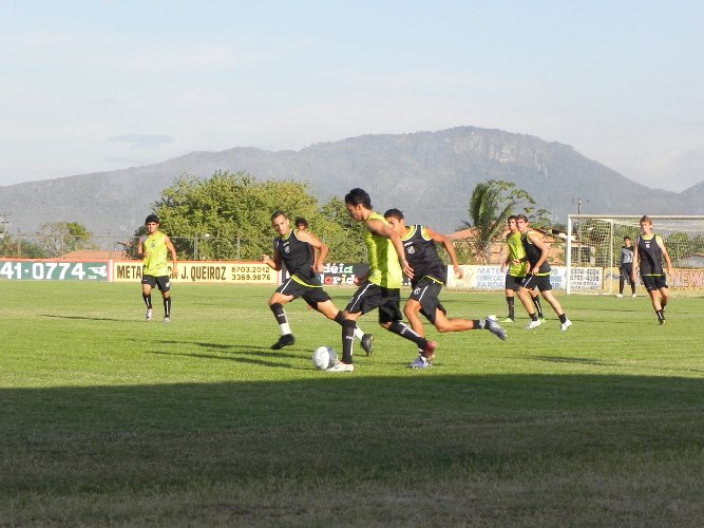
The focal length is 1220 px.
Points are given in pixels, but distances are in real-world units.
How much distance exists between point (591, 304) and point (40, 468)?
30.5 meters

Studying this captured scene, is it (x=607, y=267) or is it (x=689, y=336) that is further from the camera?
(x=607, y=267)

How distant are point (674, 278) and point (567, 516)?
46014 millimetres

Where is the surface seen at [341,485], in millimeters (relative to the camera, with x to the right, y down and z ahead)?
(-54, 1135, 6238)

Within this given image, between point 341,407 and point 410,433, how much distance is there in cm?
173

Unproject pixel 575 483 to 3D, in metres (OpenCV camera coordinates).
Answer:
(1.16, 1.13, 6.28)

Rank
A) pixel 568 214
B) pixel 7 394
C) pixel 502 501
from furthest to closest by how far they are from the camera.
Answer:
pixel 568 214
pixel 7 394
pixel 502 501

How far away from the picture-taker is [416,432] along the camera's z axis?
8117 millimetres

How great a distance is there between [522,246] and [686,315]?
7206 mm

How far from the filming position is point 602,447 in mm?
7457

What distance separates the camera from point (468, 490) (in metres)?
6.11

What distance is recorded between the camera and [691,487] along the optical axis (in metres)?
6.20

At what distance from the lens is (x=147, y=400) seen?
10.0 meters

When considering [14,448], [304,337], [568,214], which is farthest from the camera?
[568,214]

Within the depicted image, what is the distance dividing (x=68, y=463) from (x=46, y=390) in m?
4.03

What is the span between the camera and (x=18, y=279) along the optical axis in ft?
195

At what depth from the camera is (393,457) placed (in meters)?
7.07

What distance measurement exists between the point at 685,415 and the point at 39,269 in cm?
5451

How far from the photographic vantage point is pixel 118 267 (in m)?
60.2

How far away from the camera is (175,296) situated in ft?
130

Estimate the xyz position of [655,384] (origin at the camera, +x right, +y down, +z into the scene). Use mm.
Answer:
(2923, 1162, 11688)

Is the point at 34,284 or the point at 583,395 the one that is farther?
the point at 34,284
